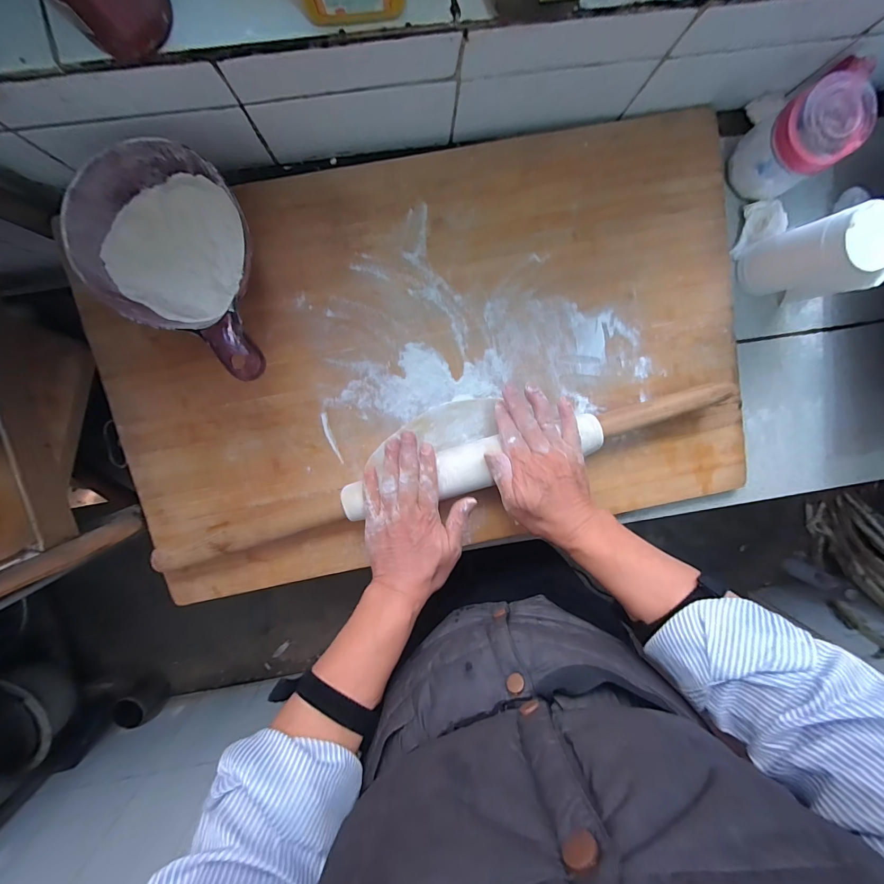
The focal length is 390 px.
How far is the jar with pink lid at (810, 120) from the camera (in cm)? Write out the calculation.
Endpoints: (732, 191), (875, 88)
Physical size ≈ 19.3 cm
Size in the image = √((875 - 732)² + (191 - 88)²) = 176 px
Depth = focal length · physical size / size in the image = 390 · 19.3 / 176 = 42.8 cm
